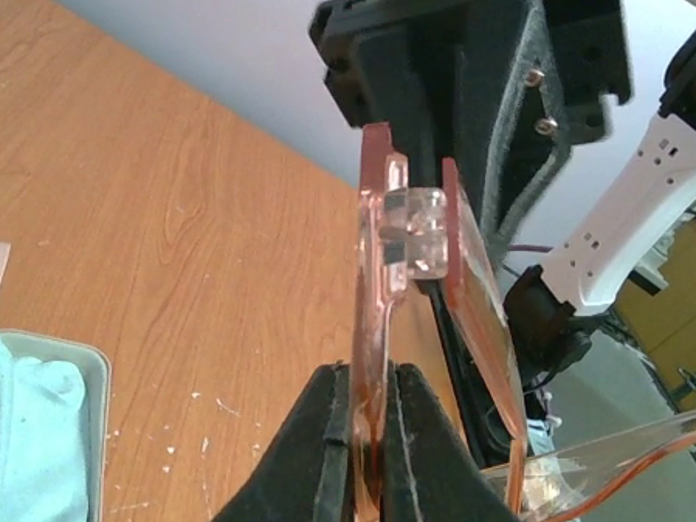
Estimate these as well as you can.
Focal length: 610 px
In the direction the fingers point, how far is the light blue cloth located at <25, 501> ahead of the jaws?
roughly 11.2 cm
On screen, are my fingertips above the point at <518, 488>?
yes
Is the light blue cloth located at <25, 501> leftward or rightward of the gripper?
left
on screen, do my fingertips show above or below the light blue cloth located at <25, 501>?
above
